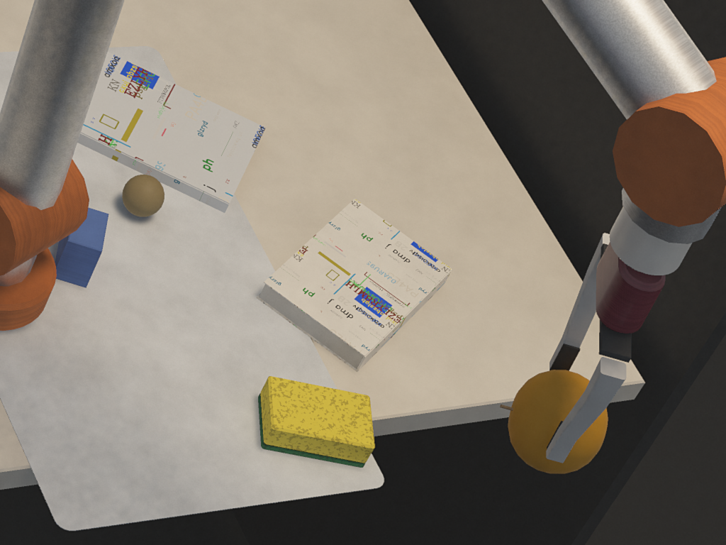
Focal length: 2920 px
**real length of the block seen at (81, 250), in m? Use a full sentence.**
The longest side of the block seen at (81, 250) is approximately 0.07 metres.

**What would you say the width of the ball is, in m? Use a full sentence.**
To grasp the ball, the gripper must open about 0.04 metres.

**How much does the sponge seen at (315, 421) measure along its longest side, in m? Use a full sentence.**
The maximum extent of the sponge seen at (315, 421) is roughly 0.10 metres.

